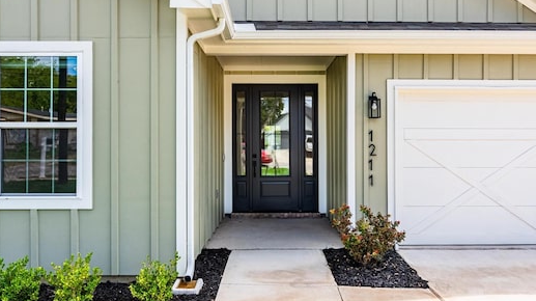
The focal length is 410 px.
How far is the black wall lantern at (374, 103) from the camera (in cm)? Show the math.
Edges: (374, 92), (374, 118)
True size ≈ 36.3 cm
Size in pixels = 118 - 92 = 26 px
Distance = focal length × true size / size in pixels = 410 × 36.3 / 26 = 572.4 cm
